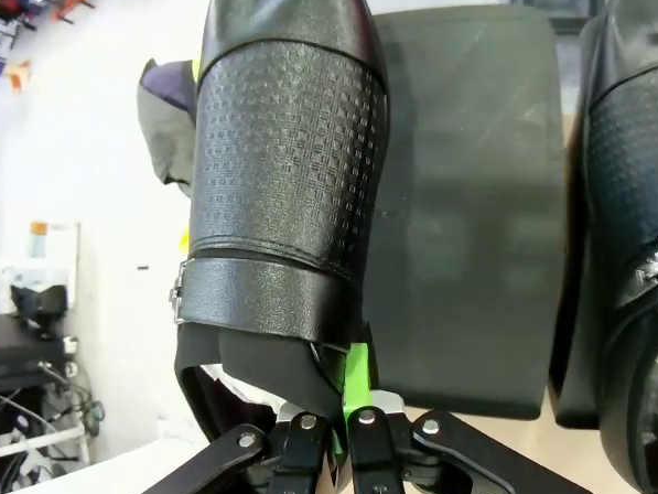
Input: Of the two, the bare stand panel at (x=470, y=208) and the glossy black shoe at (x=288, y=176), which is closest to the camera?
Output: I'd say the glossy black shoe.
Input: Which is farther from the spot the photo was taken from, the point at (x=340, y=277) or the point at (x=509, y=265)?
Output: The point at (x=509, y=265) is further.
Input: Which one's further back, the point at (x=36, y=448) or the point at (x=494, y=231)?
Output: The point at (x=36, y=448) is farther.
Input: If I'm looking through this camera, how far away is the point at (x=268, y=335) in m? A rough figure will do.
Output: Approximately 0.11m.
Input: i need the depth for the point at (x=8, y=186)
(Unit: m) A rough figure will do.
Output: Depth: 2.65m.
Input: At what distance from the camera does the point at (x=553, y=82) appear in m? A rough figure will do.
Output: Estimated at 0.18m.
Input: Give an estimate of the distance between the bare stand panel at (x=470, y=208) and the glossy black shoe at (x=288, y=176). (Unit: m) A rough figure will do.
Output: My estimate is 0.14m.
